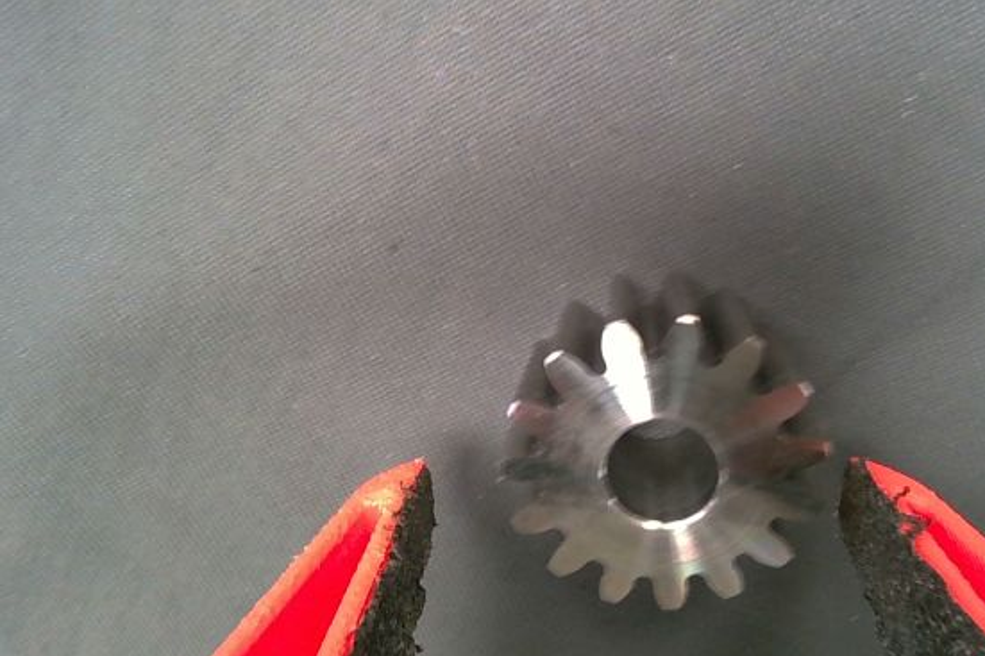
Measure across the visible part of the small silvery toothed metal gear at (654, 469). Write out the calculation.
True size ≈ 4.7 cm
Edge pixels: (608, 602), (717, 293)
Size in pixels = √((717 − 608)² + (602 − 293)²) = 328 px
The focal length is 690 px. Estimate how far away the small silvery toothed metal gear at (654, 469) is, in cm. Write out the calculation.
Distance = focal length × true size / size in pixels = 690 × 4.7 / 328 = 9.9 cm
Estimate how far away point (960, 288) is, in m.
0.103
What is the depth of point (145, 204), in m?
0.108
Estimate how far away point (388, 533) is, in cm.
8.0
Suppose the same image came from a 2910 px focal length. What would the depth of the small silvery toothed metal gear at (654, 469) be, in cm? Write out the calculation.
Distance = focal length × true size / size in pixels = 2910 × 4.7 / 328 = 41.7 cm
